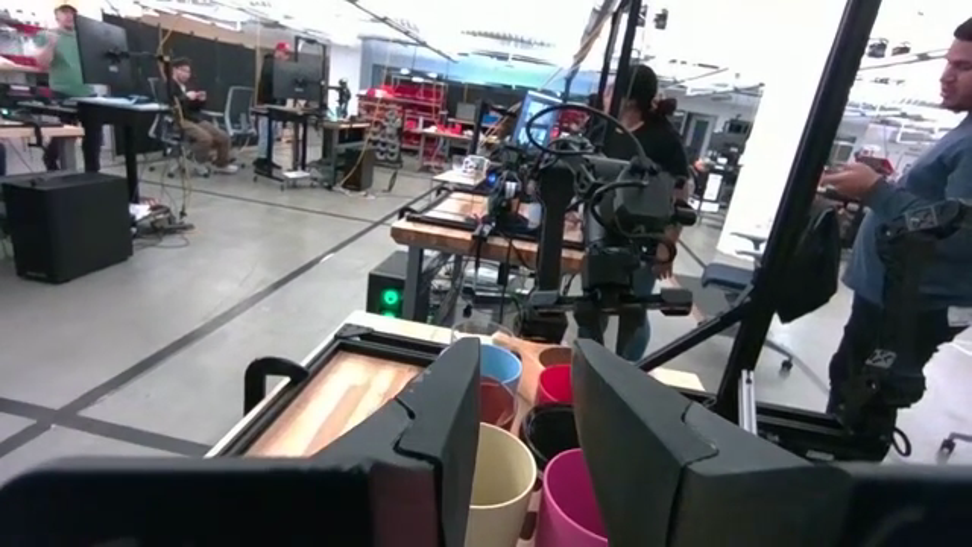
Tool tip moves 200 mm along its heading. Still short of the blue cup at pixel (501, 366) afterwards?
yes
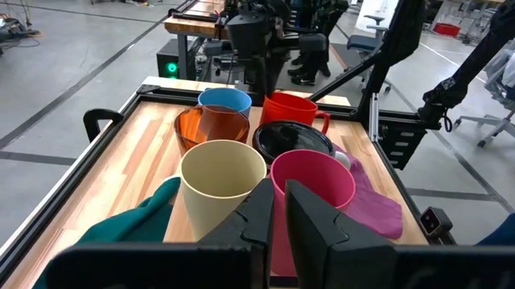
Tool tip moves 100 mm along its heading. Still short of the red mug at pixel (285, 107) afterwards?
yes
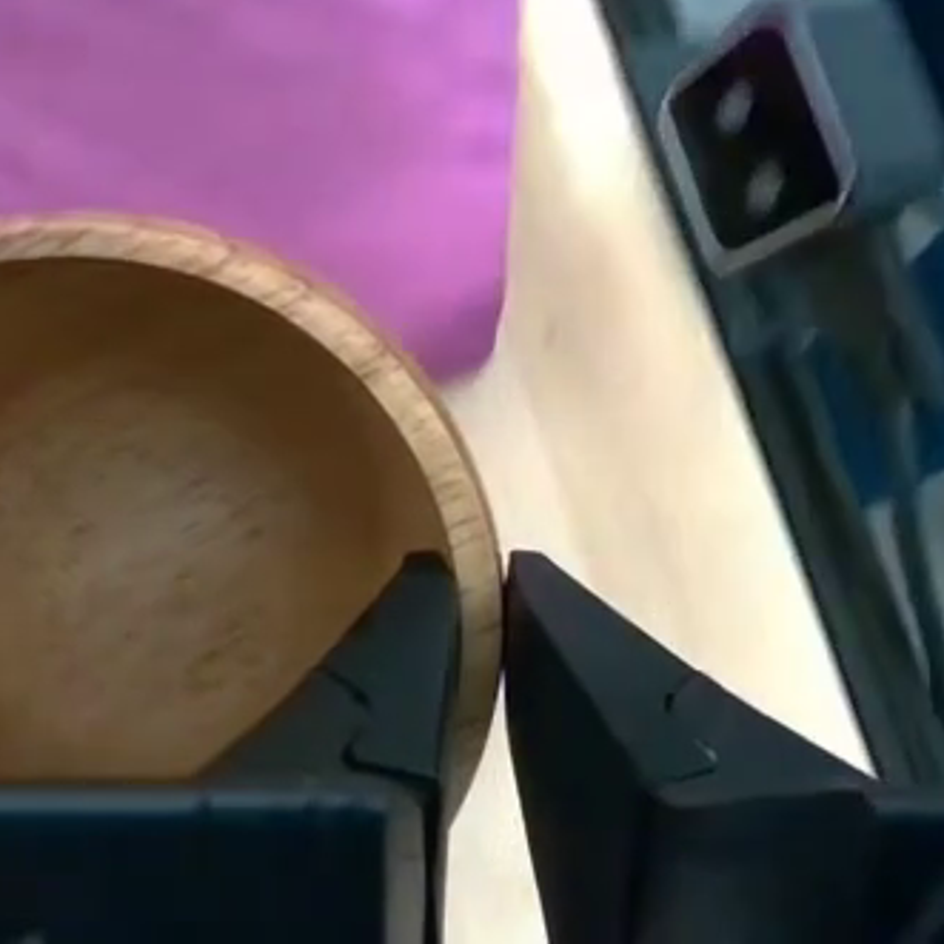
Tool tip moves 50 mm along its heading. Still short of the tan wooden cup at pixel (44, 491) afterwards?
no
